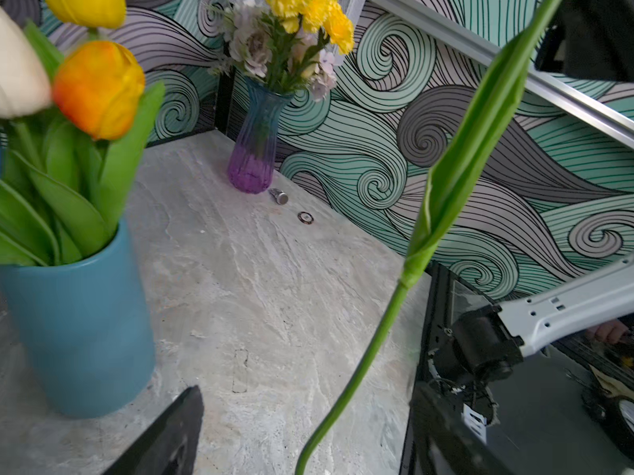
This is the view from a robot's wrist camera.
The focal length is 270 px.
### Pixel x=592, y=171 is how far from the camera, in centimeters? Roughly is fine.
54

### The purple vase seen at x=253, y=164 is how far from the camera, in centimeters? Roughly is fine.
60

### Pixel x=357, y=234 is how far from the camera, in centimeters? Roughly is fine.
69

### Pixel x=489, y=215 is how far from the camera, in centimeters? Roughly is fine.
65

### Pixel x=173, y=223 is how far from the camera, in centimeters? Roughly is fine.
49

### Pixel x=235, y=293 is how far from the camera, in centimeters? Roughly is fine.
44

